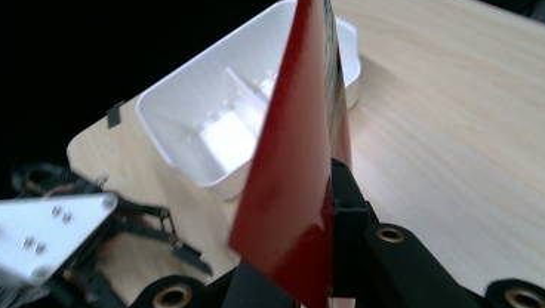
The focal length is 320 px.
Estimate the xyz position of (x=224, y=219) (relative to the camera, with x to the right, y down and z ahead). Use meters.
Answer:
(-0.055, 0.075, 0.367)

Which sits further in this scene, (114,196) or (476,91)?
(476,91)

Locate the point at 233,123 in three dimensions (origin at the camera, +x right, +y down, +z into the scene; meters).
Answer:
(-0.053, -0.041, 0.440)

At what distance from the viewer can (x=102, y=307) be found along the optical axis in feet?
0.80

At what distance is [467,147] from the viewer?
0.33 metres

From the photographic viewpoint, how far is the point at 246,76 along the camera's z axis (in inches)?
17.29

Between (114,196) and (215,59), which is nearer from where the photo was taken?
(114,196)

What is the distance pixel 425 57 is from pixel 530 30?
125 millimetres

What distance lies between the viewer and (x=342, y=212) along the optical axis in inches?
2.98

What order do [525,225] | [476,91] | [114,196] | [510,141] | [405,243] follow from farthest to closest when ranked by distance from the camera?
[476,91]
[510,141]
[525,225]
[114,196]
[405,243]

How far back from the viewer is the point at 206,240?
0.36 metres

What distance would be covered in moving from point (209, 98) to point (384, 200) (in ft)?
0.83

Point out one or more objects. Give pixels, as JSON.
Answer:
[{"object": "bag", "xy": [293, 165]}]

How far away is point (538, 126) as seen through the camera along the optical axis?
1.049 feet

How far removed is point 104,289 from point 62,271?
1.26 inches

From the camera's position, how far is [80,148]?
506 mm

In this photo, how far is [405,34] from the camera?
1.462ft

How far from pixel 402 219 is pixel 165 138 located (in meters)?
0.27
